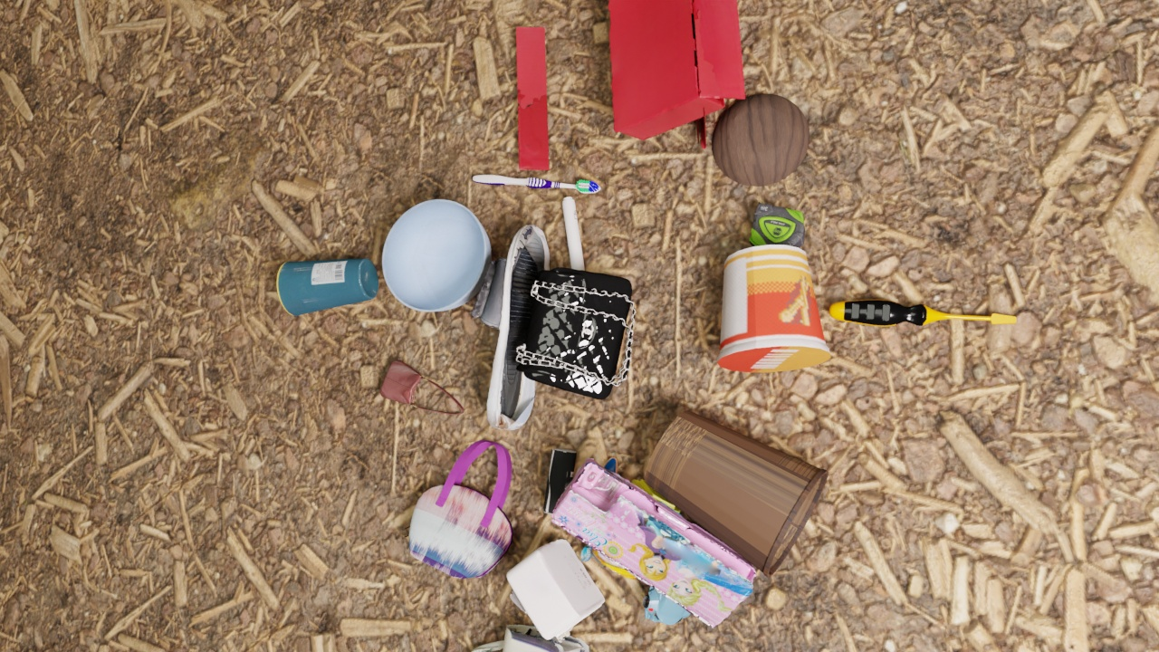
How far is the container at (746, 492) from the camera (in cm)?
93.7
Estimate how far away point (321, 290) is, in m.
1.126
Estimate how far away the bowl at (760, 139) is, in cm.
102.0
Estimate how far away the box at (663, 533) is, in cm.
92.2
